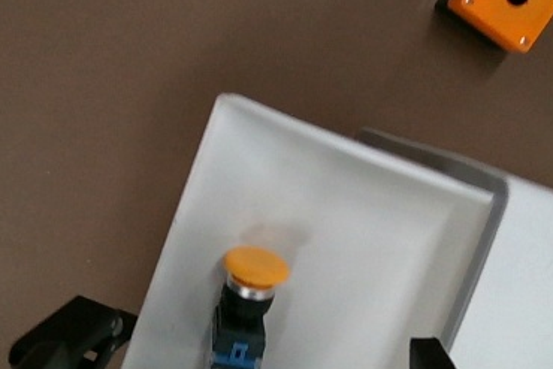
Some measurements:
Right now, the button at pixel (242, 323) is 203 mm from the gripper tips.
